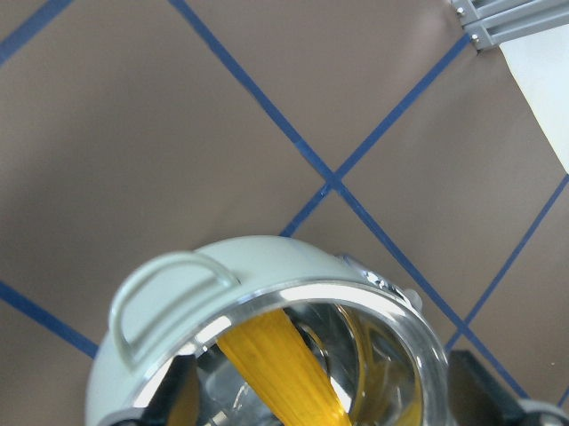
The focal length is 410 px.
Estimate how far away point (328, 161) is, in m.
0.373
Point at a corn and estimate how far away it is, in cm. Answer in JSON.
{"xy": [280, 374], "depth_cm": 27.5}
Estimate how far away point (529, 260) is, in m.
0.497
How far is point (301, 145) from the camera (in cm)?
36.1
